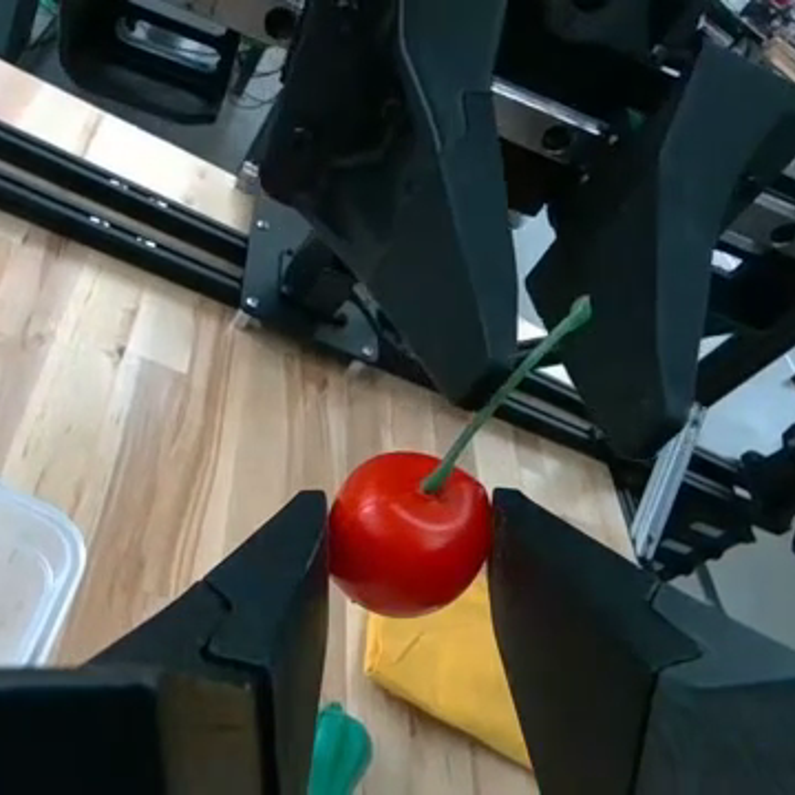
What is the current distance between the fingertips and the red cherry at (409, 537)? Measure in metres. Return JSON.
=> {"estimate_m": 0.014}
